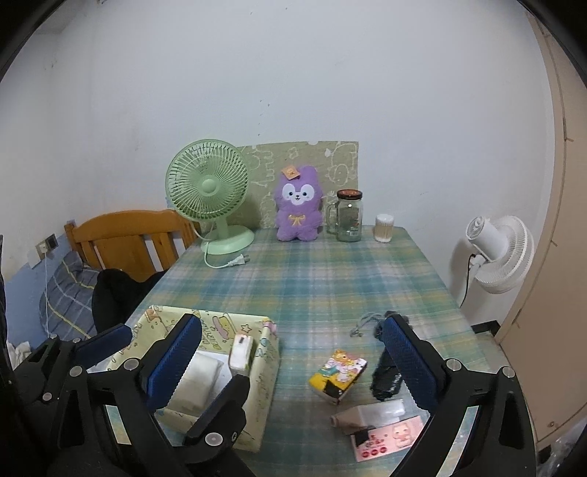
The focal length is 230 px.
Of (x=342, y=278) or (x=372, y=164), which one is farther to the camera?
(x=372, y=164)

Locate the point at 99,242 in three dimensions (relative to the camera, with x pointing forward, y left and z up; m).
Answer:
(0.835, 0.968, 0.052)

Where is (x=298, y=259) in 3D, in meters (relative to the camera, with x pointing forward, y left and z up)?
(0.579, -0.017, -0.017)

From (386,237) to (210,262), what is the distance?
50.4 centimetres

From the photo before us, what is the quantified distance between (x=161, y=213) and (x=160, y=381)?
0.822 m

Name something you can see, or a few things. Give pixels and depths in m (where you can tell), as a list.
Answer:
- thin grey cord [363,323]
- beige-and-clear packet [367,412]
- cotton swab tub [385,228]: 0.606 m
- yellow cartoon tissue pack [339,374]: 0.266 m
- pink printed packet [388,438]
- glass jar mug [349,217]

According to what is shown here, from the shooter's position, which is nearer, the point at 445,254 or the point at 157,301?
the point at 157,301

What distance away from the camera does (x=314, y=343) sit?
0.347 m

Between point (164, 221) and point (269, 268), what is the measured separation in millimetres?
489

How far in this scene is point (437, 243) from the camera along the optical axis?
2.422ft

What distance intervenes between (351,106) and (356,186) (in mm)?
260

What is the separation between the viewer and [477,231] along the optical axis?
21.18 inches

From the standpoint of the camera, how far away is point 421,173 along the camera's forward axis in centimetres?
62.5

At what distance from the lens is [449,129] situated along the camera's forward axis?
53.2 cm

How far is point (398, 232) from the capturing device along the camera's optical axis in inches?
26.78

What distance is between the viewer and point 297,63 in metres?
0.495

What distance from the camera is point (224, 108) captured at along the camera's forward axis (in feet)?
1.895

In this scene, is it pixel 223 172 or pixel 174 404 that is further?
pixel 223 172
